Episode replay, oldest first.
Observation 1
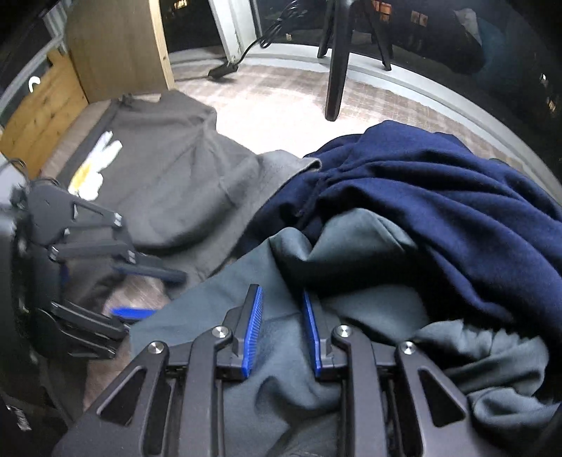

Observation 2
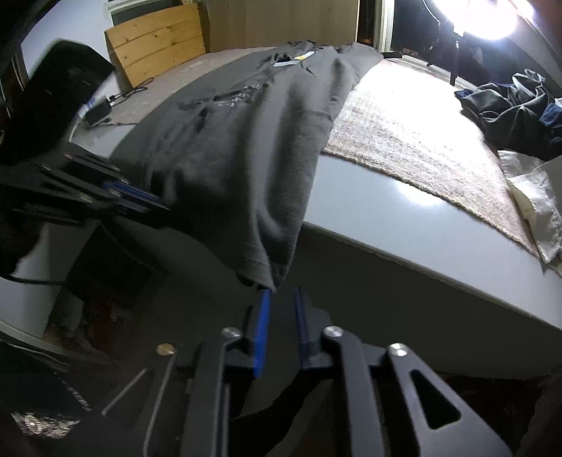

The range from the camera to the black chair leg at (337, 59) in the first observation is 6 inches.
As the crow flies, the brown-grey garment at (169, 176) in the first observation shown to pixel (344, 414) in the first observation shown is 9 inches.
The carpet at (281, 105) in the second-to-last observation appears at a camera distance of 9 inches.
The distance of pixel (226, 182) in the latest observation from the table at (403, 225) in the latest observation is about 5 inches.
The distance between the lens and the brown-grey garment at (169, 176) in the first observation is 8 inches.
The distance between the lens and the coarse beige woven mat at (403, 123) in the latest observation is 7 inches.
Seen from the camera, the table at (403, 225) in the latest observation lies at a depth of 5 inches.
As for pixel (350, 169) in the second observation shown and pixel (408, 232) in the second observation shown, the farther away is pixel (350, 169) in the second observation shown.
